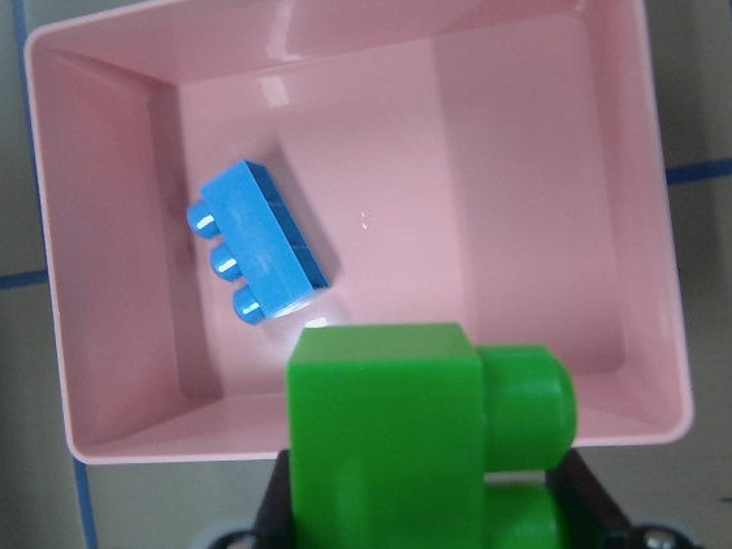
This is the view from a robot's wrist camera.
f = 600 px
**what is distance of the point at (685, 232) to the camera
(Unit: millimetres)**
352 millimetres.

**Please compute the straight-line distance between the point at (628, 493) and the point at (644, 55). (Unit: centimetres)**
25.5 centimetres.

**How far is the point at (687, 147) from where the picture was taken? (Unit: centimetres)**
35.0 centimetres.

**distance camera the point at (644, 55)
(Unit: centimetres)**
26.3 centimetres.

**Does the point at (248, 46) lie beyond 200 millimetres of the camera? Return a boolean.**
True

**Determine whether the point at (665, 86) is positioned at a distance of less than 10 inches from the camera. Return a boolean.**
False

